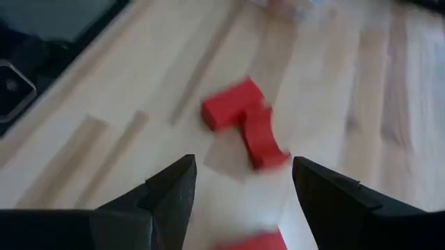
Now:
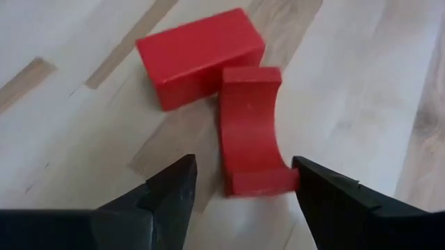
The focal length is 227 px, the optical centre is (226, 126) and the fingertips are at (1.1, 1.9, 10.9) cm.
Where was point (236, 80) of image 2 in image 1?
[250, 113]
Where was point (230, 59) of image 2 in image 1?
[247, 104]
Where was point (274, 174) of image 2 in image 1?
[280, 156]
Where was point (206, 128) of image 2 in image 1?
[238, 141]
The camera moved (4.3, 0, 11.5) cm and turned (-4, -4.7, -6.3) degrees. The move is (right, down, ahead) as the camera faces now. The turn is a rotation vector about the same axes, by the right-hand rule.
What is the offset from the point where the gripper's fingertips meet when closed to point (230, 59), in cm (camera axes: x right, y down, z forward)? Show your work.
In image 1: (247, 104)
Lens distortion: small
Without the rotation = (247, 104) rotated by (4, 4.7, 6.3) degrees = (269, 91)
Parallax in x = 269 - 230 = 39 px
Pixels from centre = 269 - 226 = 43 px
Depth = (focal length × move right - pixels from centre × move ahead) / parallax = (227 × 4.3 - 43 × 11.5) / 39 = (976.1 - 494.5) / 39 = 481.6 / 39 = 12.3 cm
Right of the camera = (x - centre x) × depth / focal length = (230 - 226) × 12.3 / 227 = 0.2 cm
Down from the camera = (y - centre y) × depth / focal length = (59 - 126) × 12.3 / 227 = -3.6 cm
Offset = (right, down, depth) - fingertips = (0.2, -3.6, 12.3) - (1.1, 1.9, 10.9) = (-0.9, -5.5, 1.4) cm
Between the fingers? no
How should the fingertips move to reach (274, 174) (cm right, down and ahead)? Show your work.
In image 1: (280, 156)
Lens distortion: small
Without the rotation = (280, 156) rotated by (4, 4.7, 6.3) degrees = (297, 147)
Parallax in y = 147 - 174 = -27 px
Pixels from centre = 147 - 126 = 21 px
Depth = (focal length × move down - pixels from centre × move ahead) / parallax = (227 × 0 - 21 × 11.5) / (-27) = (0 - 241.5) / (-27) = -241.5 / (-27) = 8.9 cm
Right of the camera = (x - centre x) × depth / focal length = (274 - 226) × 8.9 / 227 = 1.9 cm
Down from the camera = (y - centre y) × depth / focal length = (174 - 126) × 8.9 / 227 = 1.9 cm
Offset = (right, down, depth) - fingertips = (1.9, 1.9, 8.9) - (1.1, 1.9, 10.9) = (0.8, 0.0, -2.0) cm
Between the fingers? yes
